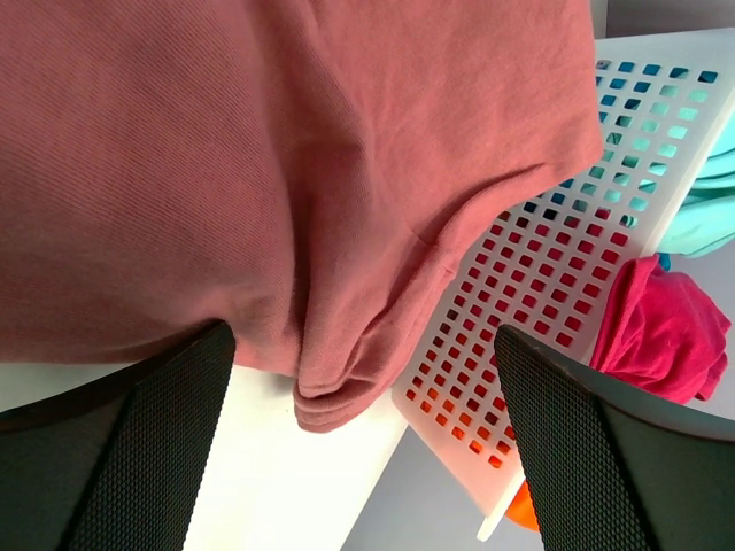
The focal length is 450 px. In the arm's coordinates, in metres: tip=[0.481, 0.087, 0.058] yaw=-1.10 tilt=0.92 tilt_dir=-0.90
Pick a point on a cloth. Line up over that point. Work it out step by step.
Cloth: pixel (284, 169)
Spot straight below the gripper: (330, 311)
Offset right in the image ≈ 0.002 m
Offset up in the image ≈ 0.048 m
Image right, in the arm's axes = (cos(yaw), sin(yaw)) = (cos(-1.10), sin(-1.10)) = (0.454, -0.891)
Image up, in the arm's axes = (-sin(yaw), cos(yaw)) = (0.891, 0.454)
Move = offset right × image right + offset up × image up = 0.002 × (0.454, -0.891) + 0.048 × (0.891, 0.454) = (0.044, 0.020) m
Goal = tip + move = (0.481, 0.087) + (0.044, 0.020) = (0.525, 0.107) m
Length of the move = √(0.044² + 0.020²) = 0.048 m
Already lined up (within 0.02 m)? 0.048 ≥ 0.02, so no
